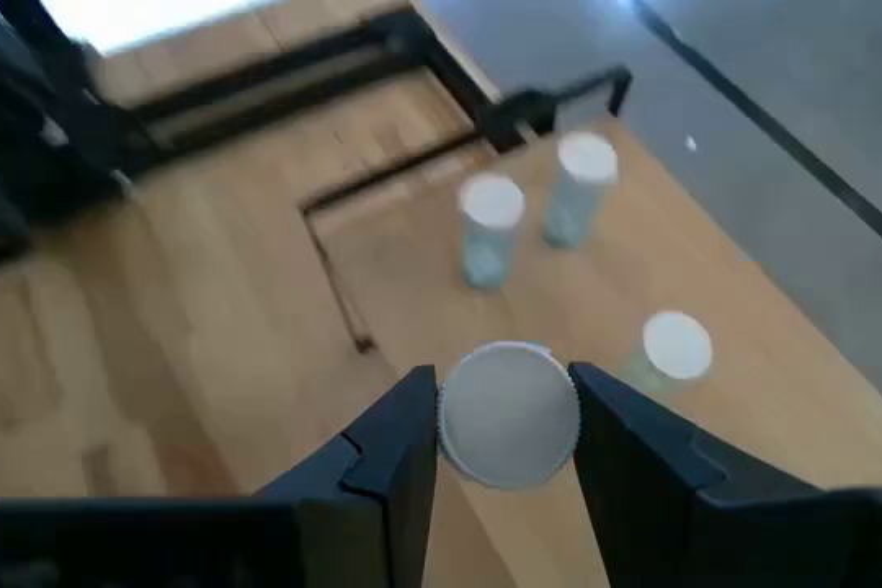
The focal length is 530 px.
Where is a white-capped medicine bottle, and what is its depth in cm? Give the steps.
Position in the image: (508, 415)
Edge pixels: (508, 342), (508, 489)
Size in pixels = 489 − 342 = 147 px
True size ≈ 2.6 cm
Depth = focal length × true size / size in pixels = 530 × 2.6 / 147 = 9.4 cm
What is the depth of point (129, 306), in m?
0.415
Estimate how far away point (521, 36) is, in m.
1.763
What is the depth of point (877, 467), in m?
0.234
